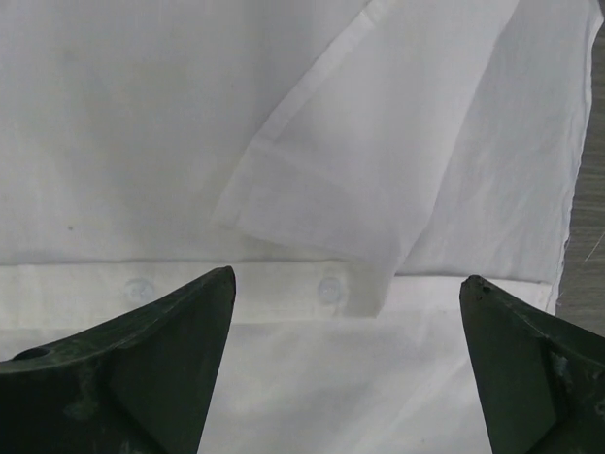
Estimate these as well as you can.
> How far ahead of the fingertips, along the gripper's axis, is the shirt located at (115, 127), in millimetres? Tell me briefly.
56 mm or so.
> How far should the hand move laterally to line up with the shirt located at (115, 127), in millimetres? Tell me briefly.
For the shirt located at (115, 127): 92 mm to the left.
